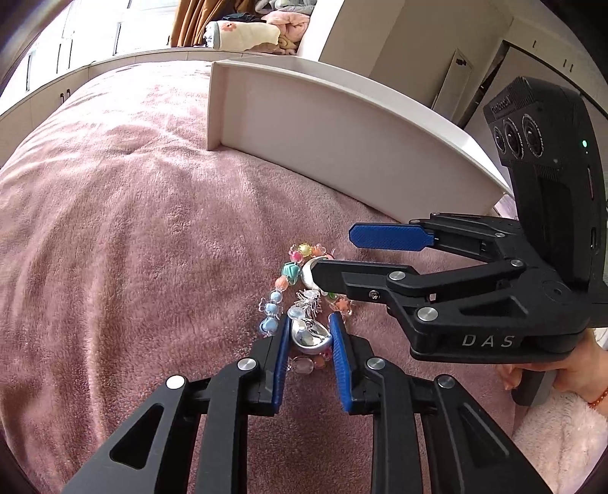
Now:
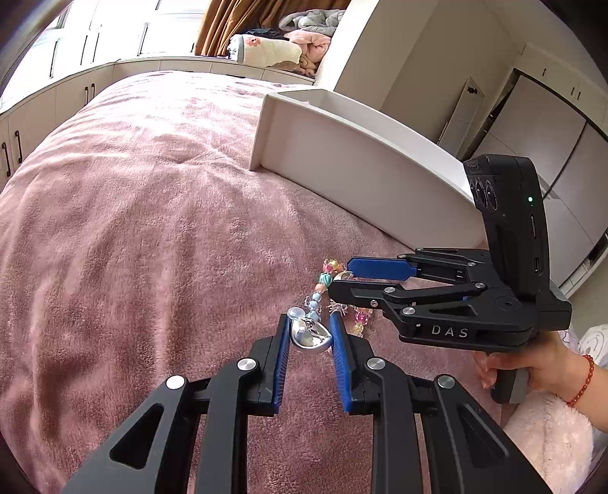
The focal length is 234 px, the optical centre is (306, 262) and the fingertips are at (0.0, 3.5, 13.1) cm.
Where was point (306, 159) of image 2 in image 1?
[270, 126]
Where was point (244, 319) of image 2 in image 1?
[180, 333]
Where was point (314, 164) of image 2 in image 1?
[279, 130]
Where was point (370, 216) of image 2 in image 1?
[351, 189]
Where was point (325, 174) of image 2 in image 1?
[294, 141]
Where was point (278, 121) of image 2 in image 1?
[232, 90]
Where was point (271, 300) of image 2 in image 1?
[214, 306]
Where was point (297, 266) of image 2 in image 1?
[251, 258]
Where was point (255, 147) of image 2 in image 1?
[209, 122]
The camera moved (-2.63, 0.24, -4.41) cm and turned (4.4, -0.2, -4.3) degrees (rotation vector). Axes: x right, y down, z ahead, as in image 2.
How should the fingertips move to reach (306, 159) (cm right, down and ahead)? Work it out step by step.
Match in image 1: (270, 126)
Lens distortion: too large to triangulate
Estimated depth ≈ 24.2 cm
Right of the camera ≈ 0.1 cm
Down from the camera ≈ -11.4 cm
Offset = (right, down, depth) - fingertips = (0.1, -11.4, 24.2) - (0.0, 3.5, 13.1) = (0.1, -14.9, 11.1) cm
Is that point where the fingertips would close? no
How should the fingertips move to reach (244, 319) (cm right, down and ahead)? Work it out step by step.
Match in image 1: (180, 333)
Lens distortion: too large to triangulate
Estimated depth ≈ 14.2 cm
Right of the camera ≈ -3.9 cm
Down from the camera ≈ 3.6 cm
Offset = (right, down, depth) - fingertips = (-3.9, 3.6, 14.2) - (0.0, 3.5, 13.1) = (-3.9, 0.1, 1.1) cm
Is that point where the fingertips would close? maybe
